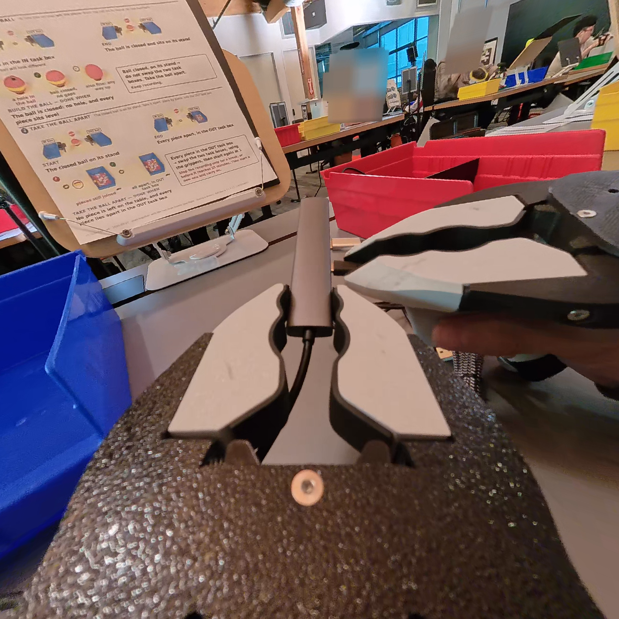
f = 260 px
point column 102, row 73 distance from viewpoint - 33.9 cm
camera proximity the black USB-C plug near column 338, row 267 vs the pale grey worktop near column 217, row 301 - The black USB-C plug
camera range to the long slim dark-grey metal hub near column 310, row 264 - 14.2 cm
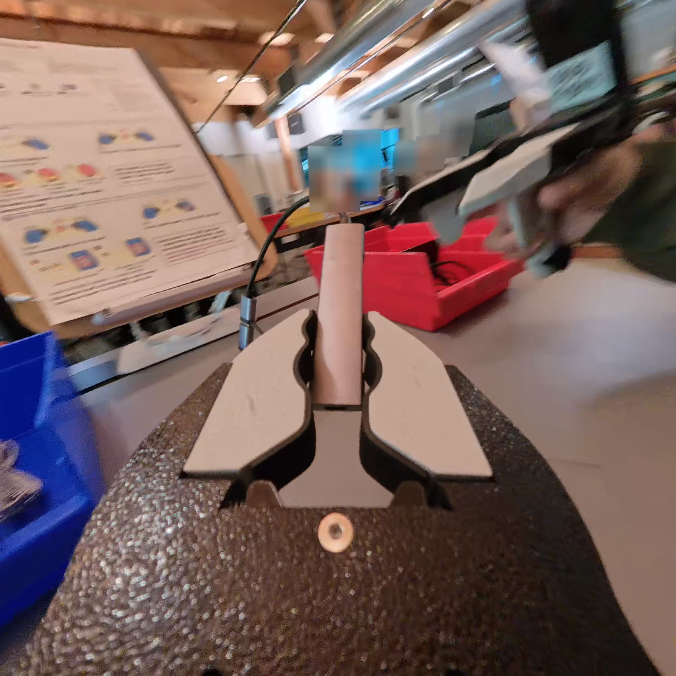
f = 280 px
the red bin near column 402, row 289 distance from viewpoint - 36.3 cm
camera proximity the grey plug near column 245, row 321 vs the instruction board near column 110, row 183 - The grey plug
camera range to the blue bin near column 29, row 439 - 32.2 cm
